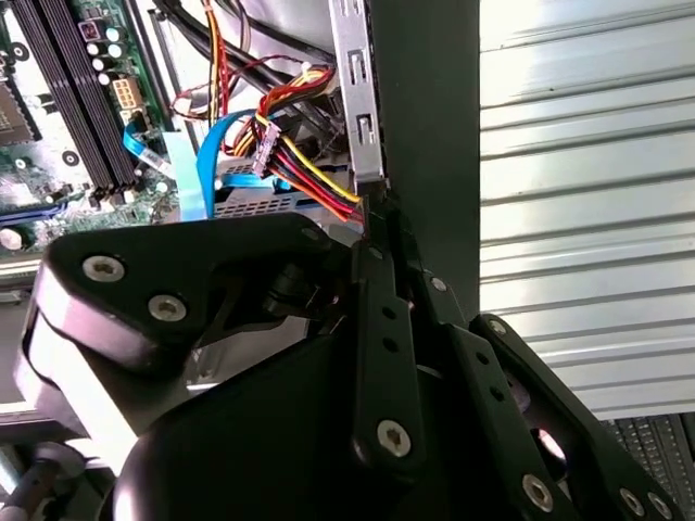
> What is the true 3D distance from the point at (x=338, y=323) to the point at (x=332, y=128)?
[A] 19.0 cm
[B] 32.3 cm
[A] 19.0 cm
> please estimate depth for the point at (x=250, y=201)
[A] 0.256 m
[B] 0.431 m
[A] 0.256 m
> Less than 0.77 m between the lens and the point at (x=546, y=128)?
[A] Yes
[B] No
[A] Yes
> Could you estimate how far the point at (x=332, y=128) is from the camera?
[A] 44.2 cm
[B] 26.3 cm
[B] 26.3 cm
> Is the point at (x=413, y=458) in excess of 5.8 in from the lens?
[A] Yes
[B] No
[B] No
